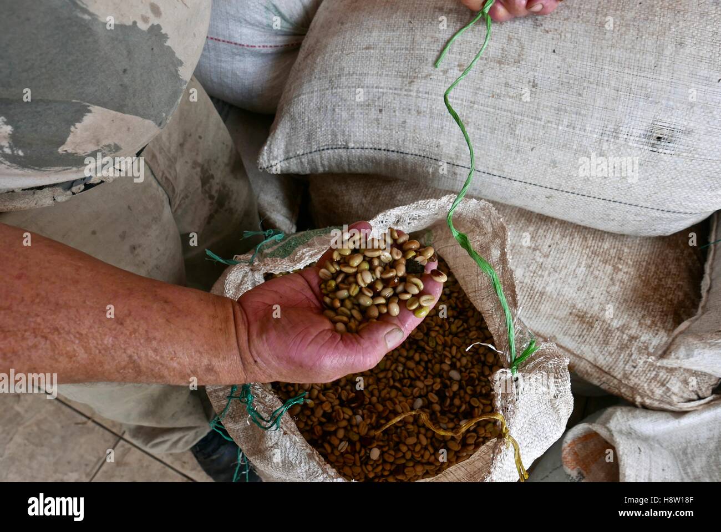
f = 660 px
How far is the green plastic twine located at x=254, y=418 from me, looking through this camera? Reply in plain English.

The distance between the lens and the green plastic twine located at x=254, y=418 is 67.1 centimeters.

